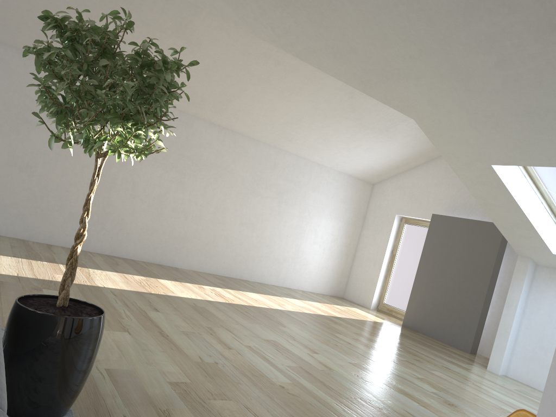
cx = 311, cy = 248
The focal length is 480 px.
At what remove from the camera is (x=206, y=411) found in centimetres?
298

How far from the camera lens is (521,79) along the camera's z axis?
396 centimetres

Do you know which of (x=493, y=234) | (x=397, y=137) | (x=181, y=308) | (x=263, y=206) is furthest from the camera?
(x=263, y=206)

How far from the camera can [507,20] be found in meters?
3.54

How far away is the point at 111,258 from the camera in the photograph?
804 centimetres

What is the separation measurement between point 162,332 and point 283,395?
1.48 m

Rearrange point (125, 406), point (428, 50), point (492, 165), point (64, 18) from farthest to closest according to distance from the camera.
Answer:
point (492, 165)
point (428, 50)
point (125, 406)
point (64, 18)

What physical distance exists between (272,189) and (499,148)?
5.62m

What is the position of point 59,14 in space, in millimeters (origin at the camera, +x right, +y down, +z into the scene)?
(-3341, -3104, 6405)

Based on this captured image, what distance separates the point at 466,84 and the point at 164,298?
4161mm

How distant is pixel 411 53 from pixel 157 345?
344cm

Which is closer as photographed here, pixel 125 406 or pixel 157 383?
pixel 125 406

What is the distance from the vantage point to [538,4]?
328cm

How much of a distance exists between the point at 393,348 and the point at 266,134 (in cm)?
484

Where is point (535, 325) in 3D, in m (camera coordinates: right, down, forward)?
(3.13, 1.08, 6.73)

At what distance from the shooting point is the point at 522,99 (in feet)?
13.6

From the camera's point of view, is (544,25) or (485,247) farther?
(485,247)

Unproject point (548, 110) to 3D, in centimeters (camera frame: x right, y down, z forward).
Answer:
(202, -117, 410)

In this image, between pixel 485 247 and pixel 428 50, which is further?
pixel 485 247

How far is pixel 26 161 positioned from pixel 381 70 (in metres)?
5.69

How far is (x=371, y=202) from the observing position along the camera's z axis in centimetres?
1127

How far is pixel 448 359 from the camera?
276 inches

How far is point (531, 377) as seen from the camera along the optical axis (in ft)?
21.7
